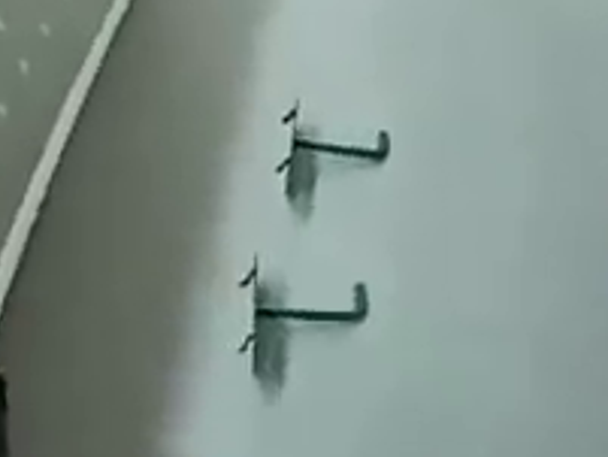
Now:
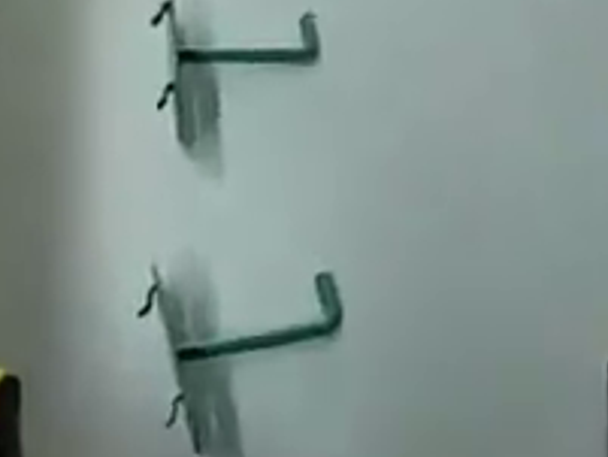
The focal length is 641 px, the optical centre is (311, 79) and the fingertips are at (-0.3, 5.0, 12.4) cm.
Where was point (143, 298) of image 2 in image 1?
[245, 275]
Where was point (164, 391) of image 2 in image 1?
[243, 330]
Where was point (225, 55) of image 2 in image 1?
[325, 147]
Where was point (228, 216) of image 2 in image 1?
[309, 241]
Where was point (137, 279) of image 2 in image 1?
[243, 268]
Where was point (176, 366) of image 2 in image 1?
[254, 317]
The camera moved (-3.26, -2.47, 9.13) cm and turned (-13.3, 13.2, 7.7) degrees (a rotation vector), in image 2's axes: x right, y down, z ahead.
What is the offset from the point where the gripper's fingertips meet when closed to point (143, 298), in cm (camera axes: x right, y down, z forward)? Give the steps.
In image 1: (245, 275)
Lens distortion: noticeable, but triangulation still works here
With the camera's turn undone = (245, 275) rotated by (13.3, -13.2, -7.7) degrees = (113, 143)
Disparity in y = 143 − 298 = -155 px
Pixels from centre = 143 − 79 = 64 px
Depth = (focal length × move down − pixels from centre × move ahead) ÷ disparity = (641 × (-2.47) − 64 × 9.13) ÷ (-155) = (-1583.27 − 584.32) ÷ (-155) = -2167.59 ÷ (-155) = 14.0 cm
Right of the camera ≈ -3.9 cm
Down from the camera ≈ 5.1 cm
Offset = (right, down, depth) − fingertips = (-3.9, 5.1, 14.0) − (-0.3, 5.0, 12.4) = (-3.6, 0.1, 1.6) cm
Between the fingers? maybe
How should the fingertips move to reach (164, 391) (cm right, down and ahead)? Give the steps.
In image 1: (243, 330)
Lens distortion: noticeable, but triangulation still works here
With the camera's turn undone = (243, 330) rotated by (13.3, -13.2, -7.7) degrees = (121, 194)
Disparity in y = 194 − 391 = -197 px
Pixels from centre = 194 − 79 = 115 px
Depth = (focal length × move down − pixels from centre × move ahead) ÷ disparity = (641 × (-2.47) − 115 × 9.13) ÷ (-197) = (-1583.27 − 1049.95) ÷ (-197) = -2633.22 ÷ (-197) = 13.4 cm
Right of the camera ≈ -3.4 cm
Down from the camera ≈ 7.3 cm
Offset = (right, down, depth) − fingertips = (-3.4, 7.3, 13.4) − (-0.3, 5.0, 12.4) = (-3.1, 2.3, 1.0) cm
Between the fingers? no
